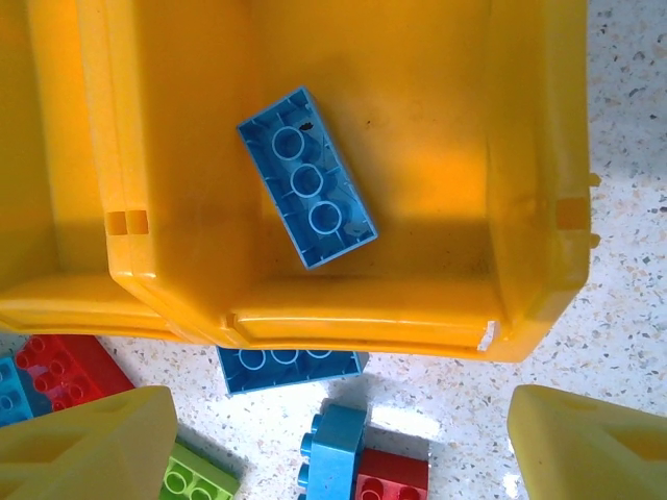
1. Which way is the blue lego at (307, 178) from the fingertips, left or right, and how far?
left: 1.2 centimetres
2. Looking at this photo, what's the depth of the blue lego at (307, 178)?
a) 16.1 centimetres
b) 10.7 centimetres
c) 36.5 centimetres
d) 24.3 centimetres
a
